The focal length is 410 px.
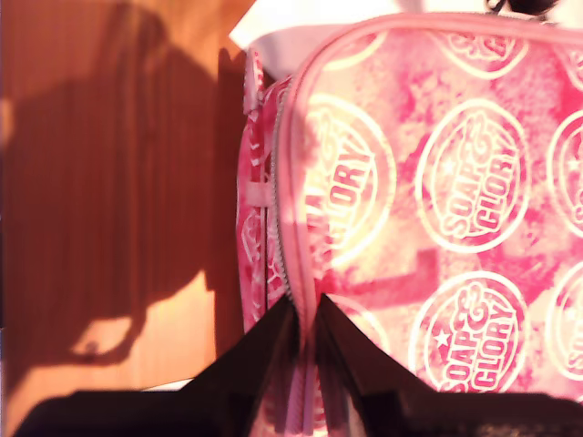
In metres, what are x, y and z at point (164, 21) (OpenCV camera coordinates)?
(-0.059, -0.089, 0.185)

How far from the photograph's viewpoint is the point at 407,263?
0.472ft

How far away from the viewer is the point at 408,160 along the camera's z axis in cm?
14.2

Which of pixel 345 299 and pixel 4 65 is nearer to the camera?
pixel 345 299

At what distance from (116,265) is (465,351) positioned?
0.502 feet

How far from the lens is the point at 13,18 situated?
0.536ft

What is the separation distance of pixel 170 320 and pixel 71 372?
0.05 m

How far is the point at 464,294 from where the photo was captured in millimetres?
153

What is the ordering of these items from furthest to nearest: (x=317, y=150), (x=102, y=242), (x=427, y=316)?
(x=102, y=242) → (x=427, y=316) → (x=317, y=150)

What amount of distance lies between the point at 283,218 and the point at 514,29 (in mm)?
117

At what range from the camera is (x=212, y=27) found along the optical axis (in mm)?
193

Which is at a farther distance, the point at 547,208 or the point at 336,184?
the point at 547,208

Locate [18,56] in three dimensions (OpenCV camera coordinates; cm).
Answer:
(-11.2, -6.6, 16.6)

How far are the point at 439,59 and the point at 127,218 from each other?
0.15m

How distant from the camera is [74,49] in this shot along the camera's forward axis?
0.17 m

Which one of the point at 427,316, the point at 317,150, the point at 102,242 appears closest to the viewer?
the point at 317,150

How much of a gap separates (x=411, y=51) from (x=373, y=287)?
0.267 ft

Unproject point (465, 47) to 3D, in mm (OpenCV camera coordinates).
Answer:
(60, -62, 149)

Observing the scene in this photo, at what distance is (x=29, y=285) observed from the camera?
7.03 inches

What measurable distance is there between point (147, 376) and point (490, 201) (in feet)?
0.57

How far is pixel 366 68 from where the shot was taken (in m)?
0.13

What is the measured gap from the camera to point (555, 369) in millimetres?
164

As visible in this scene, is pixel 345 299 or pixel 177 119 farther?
pixel 177 119
